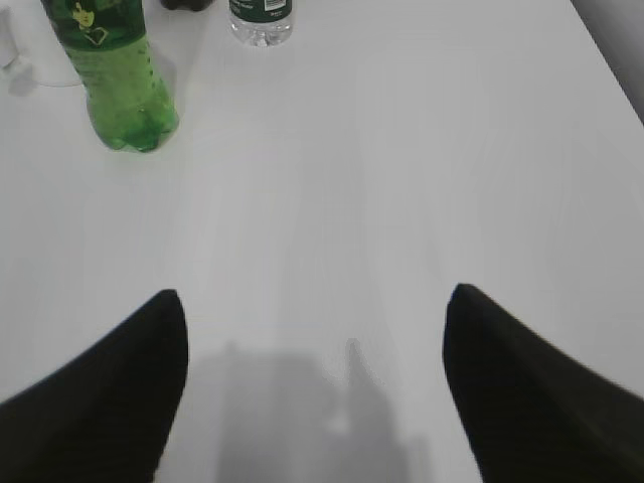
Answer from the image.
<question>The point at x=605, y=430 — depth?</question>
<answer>6.4 cm.</answer>
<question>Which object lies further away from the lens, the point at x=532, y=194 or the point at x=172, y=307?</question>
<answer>The point at x=532, y=194.</answer>
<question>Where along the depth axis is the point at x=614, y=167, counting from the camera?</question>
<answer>36.9 cm.</answer>
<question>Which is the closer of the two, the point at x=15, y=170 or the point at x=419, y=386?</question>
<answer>The point at x=419, y=386.</answer>
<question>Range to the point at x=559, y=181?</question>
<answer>35.9 cm.</answer>
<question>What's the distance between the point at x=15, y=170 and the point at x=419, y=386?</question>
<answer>30.4 cm.</answer>
